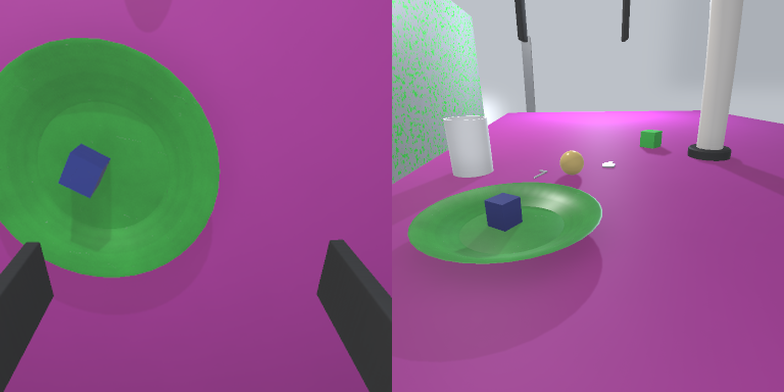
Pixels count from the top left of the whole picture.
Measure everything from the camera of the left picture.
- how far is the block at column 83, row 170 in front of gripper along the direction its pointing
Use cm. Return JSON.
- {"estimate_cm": 15.4}
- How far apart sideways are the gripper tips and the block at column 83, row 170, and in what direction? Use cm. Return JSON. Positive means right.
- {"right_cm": -7.7}
